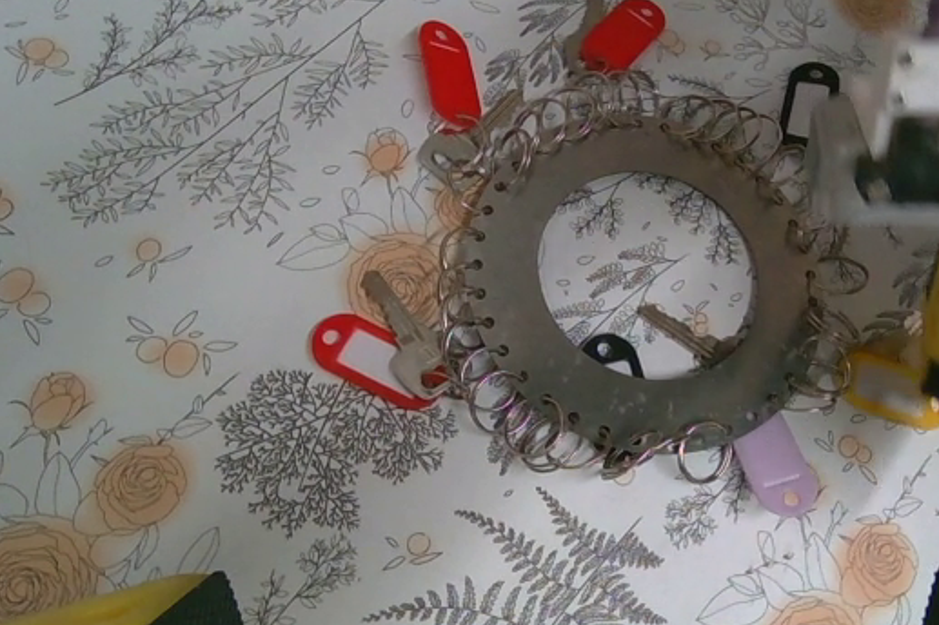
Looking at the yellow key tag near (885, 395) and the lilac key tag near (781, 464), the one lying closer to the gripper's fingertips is the lilac key tag.
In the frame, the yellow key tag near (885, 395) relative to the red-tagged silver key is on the right.
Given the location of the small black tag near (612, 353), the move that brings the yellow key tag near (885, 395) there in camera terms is 0.11m to the left, 0.02m up and 0.01m back.
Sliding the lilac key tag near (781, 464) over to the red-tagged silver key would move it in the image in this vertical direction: up.
